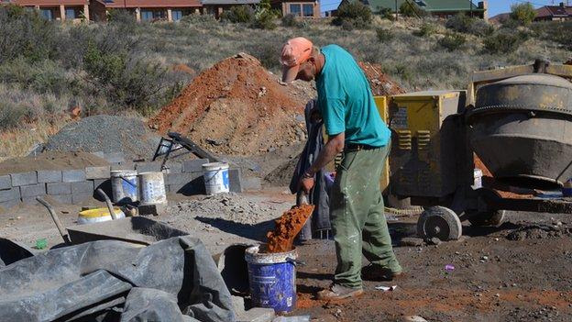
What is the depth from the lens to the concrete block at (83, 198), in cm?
1080.5
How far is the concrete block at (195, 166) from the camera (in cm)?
1126.6
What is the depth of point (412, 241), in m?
7.266
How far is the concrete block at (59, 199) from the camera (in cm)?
1071.1
